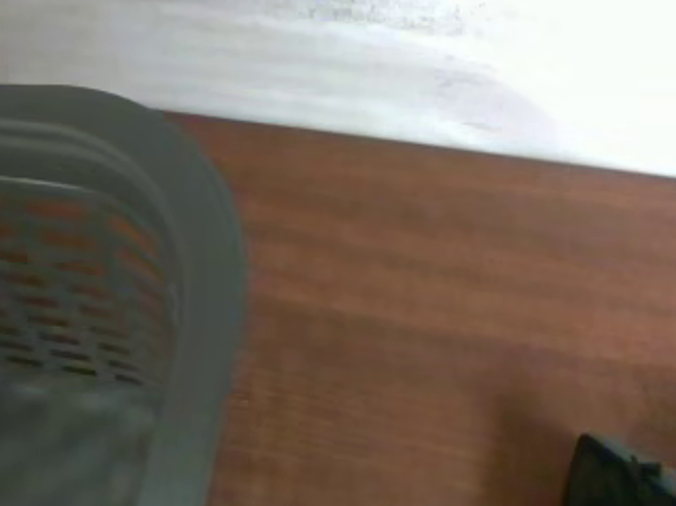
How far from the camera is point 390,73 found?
0.493 meters

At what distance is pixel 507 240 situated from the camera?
20.62 inches

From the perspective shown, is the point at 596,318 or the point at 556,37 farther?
the point at 596,318

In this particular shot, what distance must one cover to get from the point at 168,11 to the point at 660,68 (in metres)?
0.321

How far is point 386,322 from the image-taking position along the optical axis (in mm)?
490

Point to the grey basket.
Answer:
[187, 276]

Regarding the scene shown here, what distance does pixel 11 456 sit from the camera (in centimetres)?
39.9

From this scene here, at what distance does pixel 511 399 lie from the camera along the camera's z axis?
1.547ft

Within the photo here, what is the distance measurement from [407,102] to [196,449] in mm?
399

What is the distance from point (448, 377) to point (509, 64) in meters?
0.212

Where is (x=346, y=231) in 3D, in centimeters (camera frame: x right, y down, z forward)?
(0.5, -1.6, 51.9)

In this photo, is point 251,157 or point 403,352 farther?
point 251,157

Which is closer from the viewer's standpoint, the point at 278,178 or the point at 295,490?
the point at 295,490

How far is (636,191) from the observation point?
548 mm

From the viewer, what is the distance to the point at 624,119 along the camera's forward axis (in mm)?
508

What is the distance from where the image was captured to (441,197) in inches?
21.15

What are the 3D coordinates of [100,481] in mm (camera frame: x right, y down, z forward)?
(-141, 137, 397)

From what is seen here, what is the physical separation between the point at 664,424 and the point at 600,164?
0.195 meters
